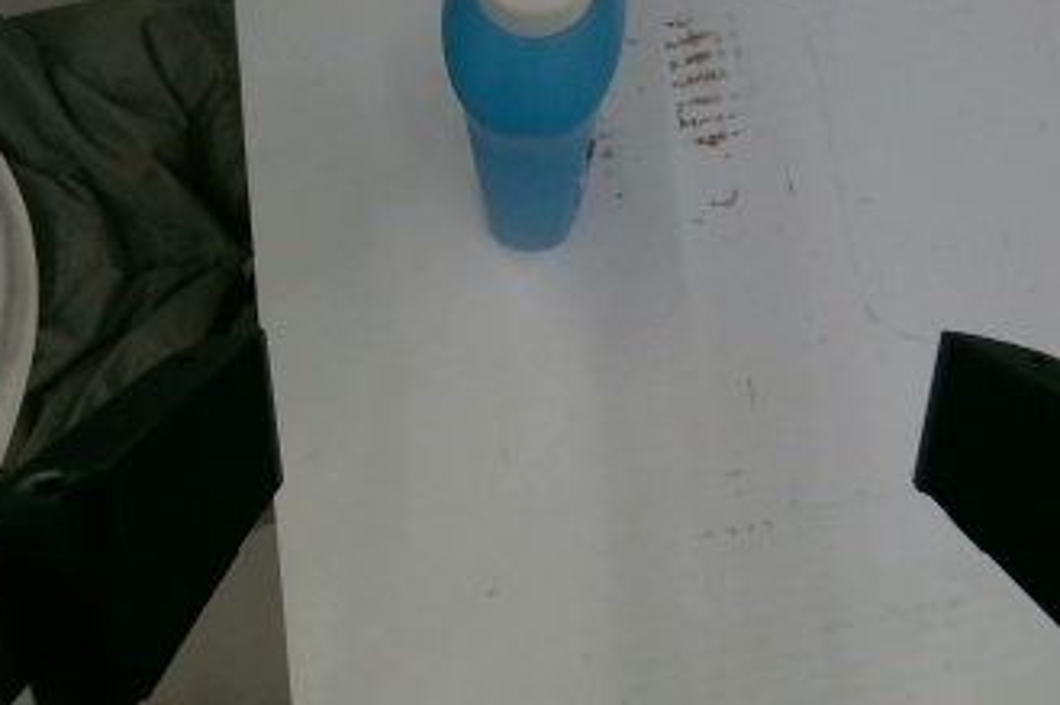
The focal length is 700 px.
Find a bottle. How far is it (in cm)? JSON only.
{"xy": [533, 85], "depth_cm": 19.3}
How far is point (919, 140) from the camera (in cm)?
36.2
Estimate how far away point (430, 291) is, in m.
0.352
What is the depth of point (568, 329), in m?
0.350
